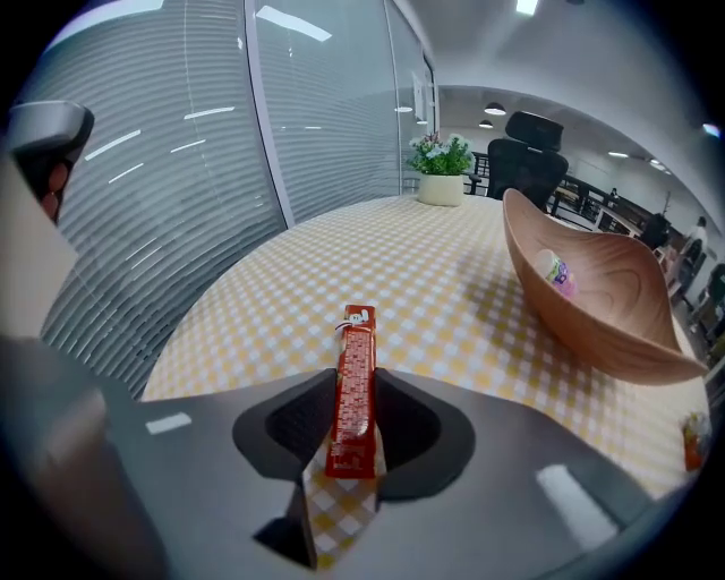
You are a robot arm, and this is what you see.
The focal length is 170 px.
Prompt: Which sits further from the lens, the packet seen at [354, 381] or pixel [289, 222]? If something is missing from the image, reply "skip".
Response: pixel [289, 222]

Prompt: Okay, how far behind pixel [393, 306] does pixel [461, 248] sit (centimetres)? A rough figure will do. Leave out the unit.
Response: 7

